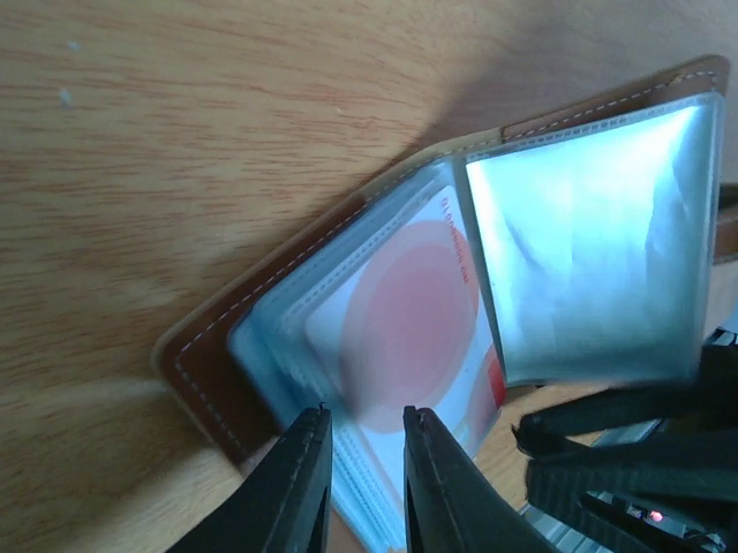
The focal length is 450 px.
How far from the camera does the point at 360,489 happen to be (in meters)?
0.109

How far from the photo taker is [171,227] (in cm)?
8.1

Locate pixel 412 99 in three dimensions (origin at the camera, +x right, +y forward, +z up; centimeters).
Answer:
(1.2, 11.4, 4.4)

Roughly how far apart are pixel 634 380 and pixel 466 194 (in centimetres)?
8.5

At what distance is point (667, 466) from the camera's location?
0.123m

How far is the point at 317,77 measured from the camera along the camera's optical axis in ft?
0.308

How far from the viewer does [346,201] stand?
10.6 cm

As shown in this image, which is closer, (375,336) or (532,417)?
(375,336)

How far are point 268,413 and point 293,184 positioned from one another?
49 mm

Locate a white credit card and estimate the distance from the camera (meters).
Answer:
[411,311], 0.112 meters

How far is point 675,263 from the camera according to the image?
118 millimetres

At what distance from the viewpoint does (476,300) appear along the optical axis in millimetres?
132

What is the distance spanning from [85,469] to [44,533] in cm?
1.2

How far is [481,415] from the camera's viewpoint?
146 millimetres

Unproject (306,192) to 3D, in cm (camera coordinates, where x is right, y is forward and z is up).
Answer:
(-1.3, 9.8, 1.7)

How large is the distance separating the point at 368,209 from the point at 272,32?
1.65 inches

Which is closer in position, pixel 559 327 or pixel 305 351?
pixel 305 351

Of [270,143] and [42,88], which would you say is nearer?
[42,88]
